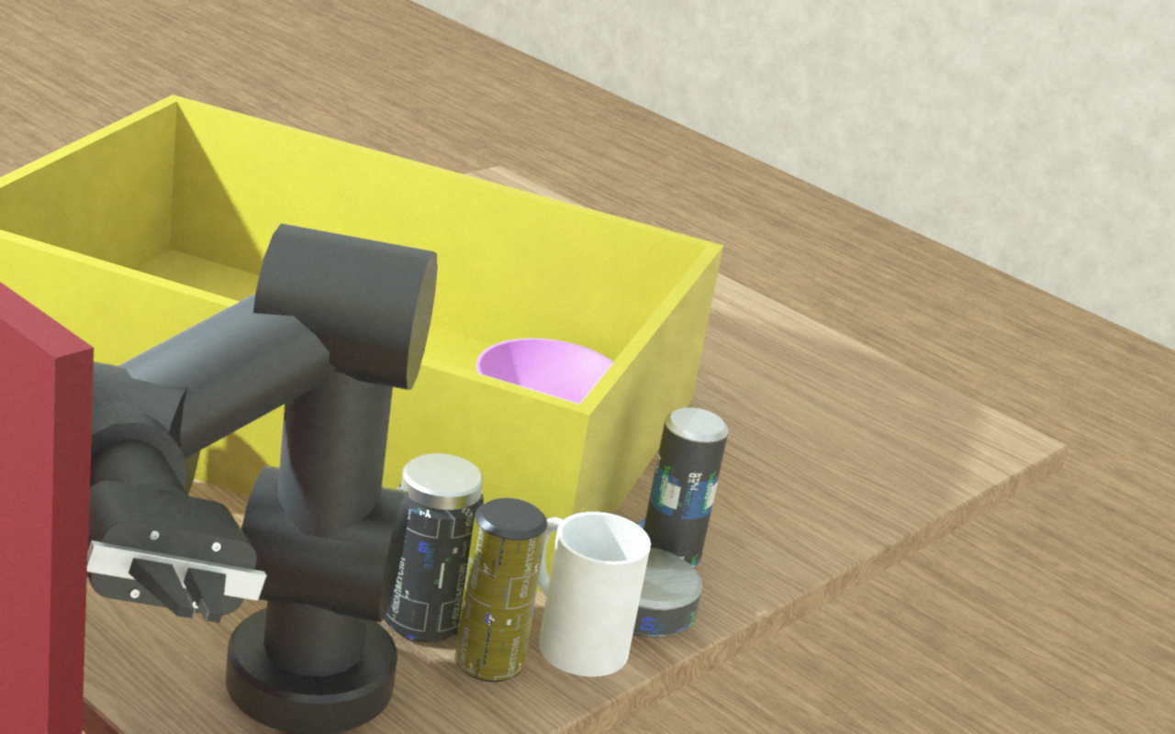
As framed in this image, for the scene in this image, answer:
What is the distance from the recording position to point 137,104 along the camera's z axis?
15.388ft

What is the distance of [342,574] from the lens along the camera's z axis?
1.195 meters

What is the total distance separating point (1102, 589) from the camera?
3.248m

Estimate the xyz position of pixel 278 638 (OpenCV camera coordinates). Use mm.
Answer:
(-216, 189, 1243)

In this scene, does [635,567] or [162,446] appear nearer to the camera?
[162,446]

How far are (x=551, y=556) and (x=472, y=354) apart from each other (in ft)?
1.352

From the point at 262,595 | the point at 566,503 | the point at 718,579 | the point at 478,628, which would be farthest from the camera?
the point at 718,579

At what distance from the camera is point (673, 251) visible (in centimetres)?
171.7

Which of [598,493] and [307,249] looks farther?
[598,493]

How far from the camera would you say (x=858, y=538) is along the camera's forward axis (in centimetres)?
159.7

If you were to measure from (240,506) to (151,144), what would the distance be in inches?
19.37

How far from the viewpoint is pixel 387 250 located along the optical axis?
112.9 cm

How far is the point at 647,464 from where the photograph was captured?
1655 mm

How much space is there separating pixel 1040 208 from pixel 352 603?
11.605 ft

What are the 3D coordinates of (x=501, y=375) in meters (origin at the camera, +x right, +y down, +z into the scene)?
(-0.084, 0.009, 1.737)

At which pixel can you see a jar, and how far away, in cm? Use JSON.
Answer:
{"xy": [435, 546], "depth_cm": 131.4}

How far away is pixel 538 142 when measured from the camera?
4.898 meters

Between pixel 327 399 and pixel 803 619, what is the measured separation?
1984mm
